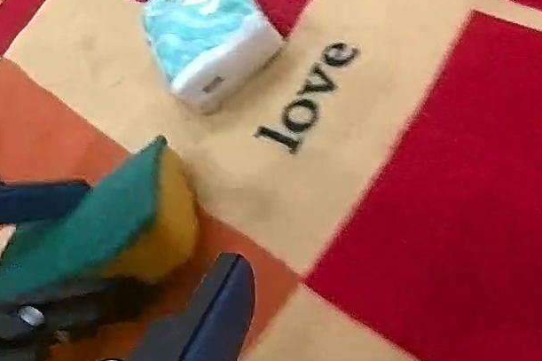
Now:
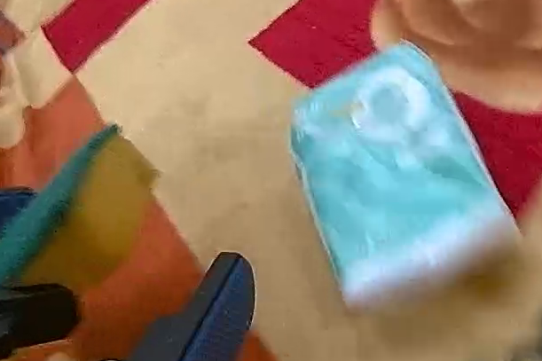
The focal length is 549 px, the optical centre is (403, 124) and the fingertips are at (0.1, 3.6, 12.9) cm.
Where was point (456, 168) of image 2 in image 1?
[235, 4]
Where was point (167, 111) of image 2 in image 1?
[69, 54]
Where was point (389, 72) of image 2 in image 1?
out of view
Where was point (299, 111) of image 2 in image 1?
[146, 6]
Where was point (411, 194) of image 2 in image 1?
[209, 25]
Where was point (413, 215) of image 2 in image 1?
[211, 36]
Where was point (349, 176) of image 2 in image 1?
[174, 28]
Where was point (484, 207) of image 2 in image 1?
[250, 19]
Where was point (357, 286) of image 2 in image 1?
[180, 84]
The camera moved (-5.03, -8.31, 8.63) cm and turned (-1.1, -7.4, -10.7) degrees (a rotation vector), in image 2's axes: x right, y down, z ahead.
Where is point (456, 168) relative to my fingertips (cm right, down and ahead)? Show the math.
Match in image 1: (235, 4)
Lens distortion: small
Without the rotation = (235, 4) rotated by (1.1, 7.4, 10.7) degrees = (334, -26)
Parallax in y = -26 − 168 = -194 px
Pixels from centre = -26 − 124 = -150 px
Depth = (focal length × move down − pixels from centre × move ahead) ÷ parallax = (549 × (-8.31) − (-150) × 8.63) ÷ (-194) = (-4562.19 − (-1294.5)) ÷ (-194) = -3267.69 ÷ (-194) = 16.8 cm
Right of the camera = (x − centre x) × depth ÷ focal length = (456 − 403) × 16.8 ÷ 549 = 1.6 cm
Down from the camera = (y − centre y) × depth ÷ focal length = (168 − 124) × 16.8 ÷ 549 = 1.3 cm
From the fingertips = (right, down, depth) − fingertips = (1.6, 1.3, 16.8) − (0.1, 3.6, 12.9) = (1.5, -2.3, 3.9) cm
Would closing now pinch that exact spot? no
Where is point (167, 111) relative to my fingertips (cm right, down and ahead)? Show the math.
Match in image 1: (69, 54)
Lens distortion: too large to triangulate
Depth by eye ≈ 24.8 cm
Right of the camera ≈ -11.4 cm
Down from the camera ≈ -0.6 cm
From the fingertips = (right, down, depth) − fingertips = (-11.4, -0.6, 24.8) − (0.1, 3.6, 12.9) = (-11.5, -4.2, 11.9) cm
Would closing now pinch that exact spot? no
